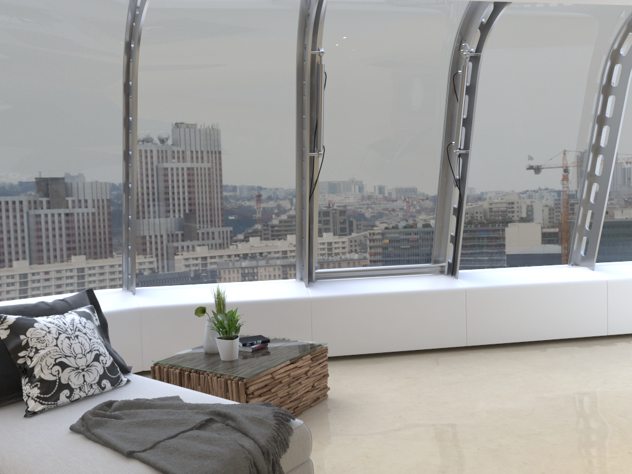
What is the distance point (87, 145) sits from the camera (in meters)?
4.70

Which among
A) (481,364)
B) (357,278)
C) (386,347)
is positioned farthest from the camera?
(357,278)

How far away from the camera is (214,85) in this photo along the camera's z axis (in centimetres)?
488

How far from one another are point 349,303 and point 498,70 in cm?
266

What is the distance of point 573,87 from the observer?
544 centimetres

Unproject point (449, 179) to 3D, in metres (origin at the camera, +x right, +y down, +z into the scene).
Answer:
(1.32, -0.56, 5.41)

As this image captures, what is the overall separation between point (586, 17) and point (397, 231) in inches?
103

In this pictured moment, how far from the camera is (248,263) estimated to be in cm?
548

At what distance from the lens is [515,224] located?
19.1ft

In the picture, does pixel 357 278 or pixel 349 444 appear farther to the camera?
pixel 357 278

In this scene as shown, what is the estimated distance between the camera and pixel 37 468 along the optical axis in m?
2.21

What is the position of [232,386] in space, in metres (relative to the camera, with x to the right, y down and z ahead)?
(-0.53, 0.94, 3.45)

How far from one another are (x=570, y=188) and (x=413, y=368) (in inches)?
105

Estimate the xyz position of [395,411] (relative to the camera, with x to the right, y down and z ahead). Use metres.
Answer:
(0.56, 1.24, 3.88)

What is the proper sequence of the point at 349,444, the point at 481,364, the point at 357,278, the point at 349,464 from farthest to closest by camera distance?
1. the point at 357,278
2. the point at 481,364
3. the point at 349,444
4. the point at 349,464

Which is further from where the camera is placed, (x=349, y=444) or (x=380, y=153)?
(x=380, y=153)

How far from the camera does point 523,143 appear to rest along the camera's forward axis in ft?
18.2

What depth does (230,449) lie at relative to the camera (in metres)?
2.26

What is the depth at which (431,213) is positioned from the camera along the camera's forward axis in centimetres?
563

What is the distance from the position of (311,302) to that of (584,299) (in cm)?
281

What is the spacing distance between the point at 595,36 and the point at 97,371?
516cm

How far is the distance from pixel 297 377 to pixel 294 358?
5.1 inches

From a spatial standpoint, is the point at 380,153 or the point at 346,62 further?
the point at 380,153
